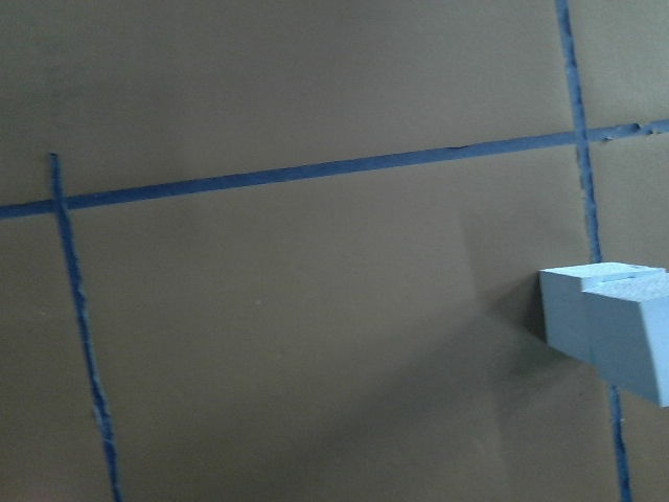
Q1. Determine the distance from the surface at column 400, row 306 to the surface at column 393, row 265. Give it in cm.
A1. about 3.6 cm

Q2. Estimate the distance from the camera to the surface at column 635, row 86. Give it in cm.
A2. about 41.4 cm

Q3. 18 cm: is the surface at column 90, row 167 farther than that from the camera? True or false?
A3. true

Q4. how far is it the surface at column 405, row 346 to the surface at column 635, row 86
Give it in cm.
A4. about 29.7 cm

Q5. How far away does the surface at column 400, row 306 sit from the point where this was shot? Give it in cm.
A5. about 41.6 cm

Q6. Estimate depth: the surface at column 405, row 346. Give it in cm.
A6. about 41.7 cm

Q7. The surface at column 601, row 85 is less than 65 cm from camera, true? True or false?
A7. true

Q8. how far between the surface at column 601, row 85 and the surface at column 90, row 167
Give it in cm.
A8. about 43.9 cm

